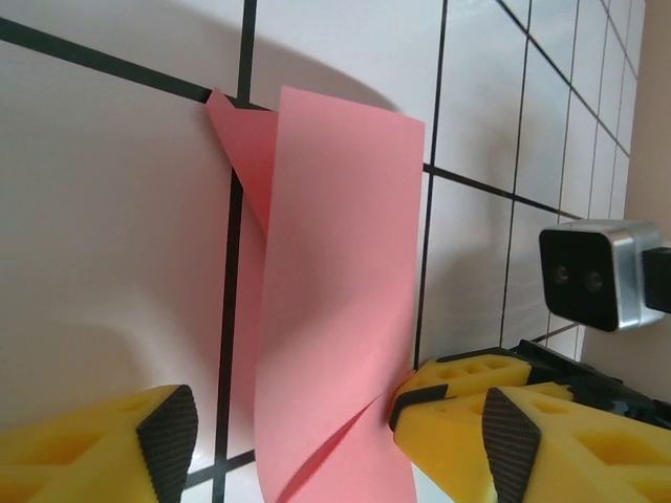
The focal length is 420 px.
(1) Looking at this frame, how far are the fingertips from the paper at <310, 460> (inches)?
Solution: 2.3
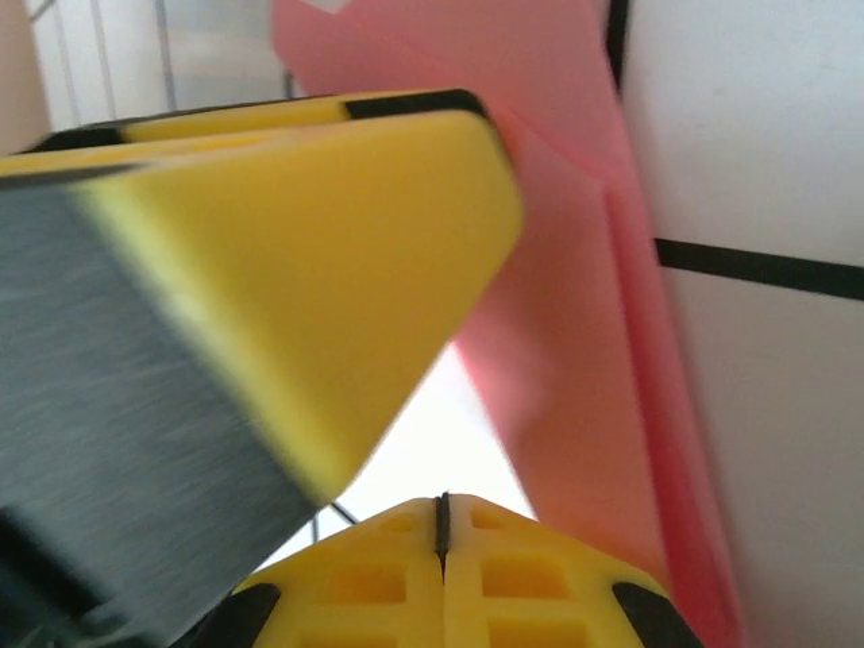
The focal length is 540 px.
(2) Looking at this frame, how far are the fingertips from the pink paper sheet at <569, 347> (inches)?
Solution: 1.5
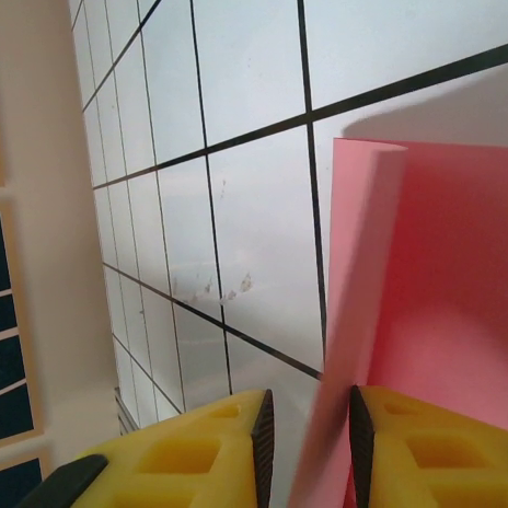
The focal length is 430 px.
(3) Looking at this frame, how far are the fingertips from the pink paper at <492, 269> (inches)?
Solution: 2.1
